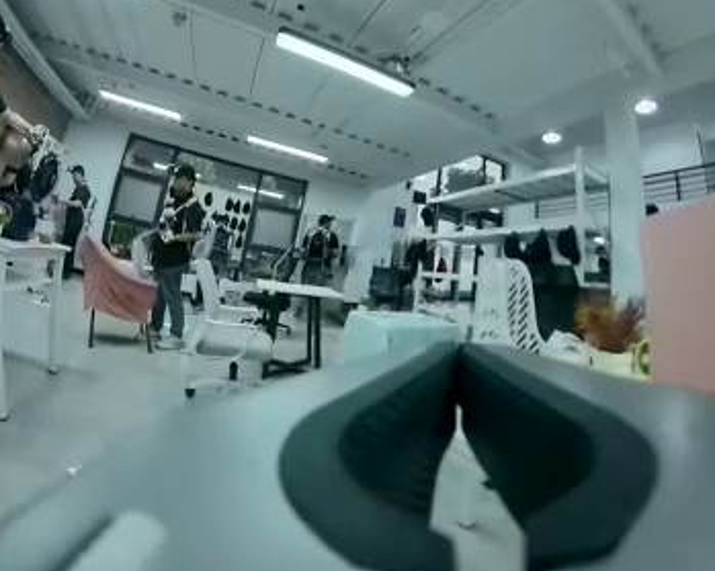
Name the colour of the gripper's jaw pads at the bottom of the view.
Black

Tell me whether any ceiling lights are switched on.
Yes, several are on

Which of point (689, 316) and point (388, 129) is at the greater distance from the camera?
point (388, 129)

Tell me how far into the scene the spot at (505, 299) sits, measured from the camera.
0.62 m

What is the depth value of point (250, 244)?
5.72 m

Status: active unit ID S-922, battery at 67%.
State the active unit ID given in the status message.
The active unit ID is S-922.

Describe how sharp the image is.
Soft and somewhat blurry

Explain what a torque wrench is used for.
A torque wrench is used to tighten a bolt or nut to a specific torque.

